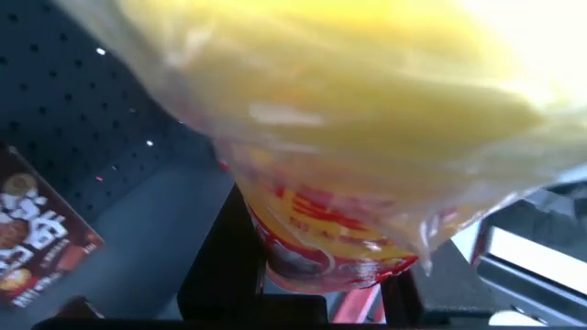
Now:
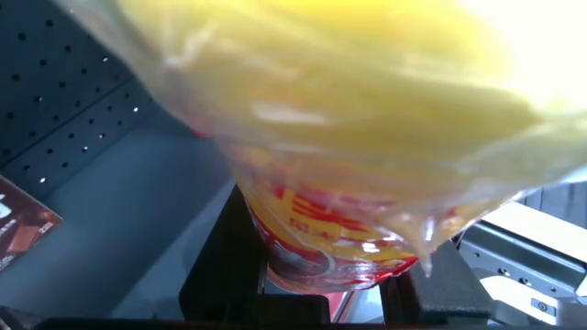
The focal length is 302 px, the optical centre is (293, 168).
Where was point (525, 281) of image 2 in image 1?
[537, 317]
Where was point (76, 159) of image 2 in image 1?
[118, 188]
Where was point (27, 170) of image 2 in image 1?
[78, 197]
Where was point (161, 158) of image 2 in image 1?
[192, 189]
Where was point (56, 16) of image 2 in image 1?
[119, 69]
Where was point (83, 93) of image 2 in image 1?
[131, 131]
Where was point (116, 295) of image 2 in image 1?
[149, 313]
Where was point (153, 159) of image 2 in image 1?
[185, 190]
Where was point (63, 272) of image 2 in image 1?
[103, 290]
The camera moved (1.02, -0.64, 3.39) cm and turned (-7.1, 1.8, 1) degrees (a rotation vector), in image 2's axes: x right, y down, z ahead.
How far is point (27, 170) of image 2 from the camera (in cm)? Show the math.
Same point in image 1: (78, 197)
Lens distortion: small
Corrected for the turn = (78, 197) rotated by (7.1, -1.8, -1) degrees = (65, 164)
Parallax in x = 65 − 27 = 38 px
Pixels from centre = 65 − 293 = -228 px
Depth = (focal length × move right − pixels from centre × move ahead) ÷ parallax = (302 × 1.02 − (-228) × 3.39) ÷ 38 = (308.04 − (-772.92)) ÷ 38 = 1080.96 ÷ 38 = 28.4 cm
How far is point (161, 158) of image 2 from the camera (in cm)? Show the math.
Same point in image 1: (192, 189)
Lens distortion: small
Corrected for the turn = (192, 189) rotated by (7.1, -1.8, -1) degrees = (182, 153)
Parallax in x = 182 − 161 = 21 px
Pixels from centre = 182 − 293 = -111 px
Depth = (focal length × move right − pixels from centre × move ahead) ÷ parallax = (302 × 1.02 − (-111) × 3.39) ÷ 21 = (308.04 − (-376.29)) ÷ 21 = 684.33 ÷ 21 = 32.6 cm
